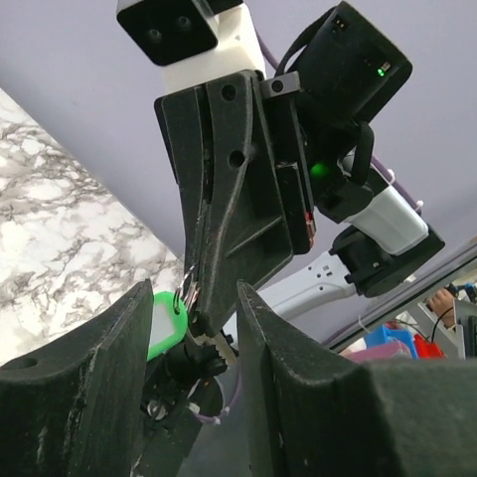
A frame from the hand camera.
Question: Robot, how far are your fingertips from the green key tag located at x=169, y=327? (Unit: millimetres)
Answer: 16

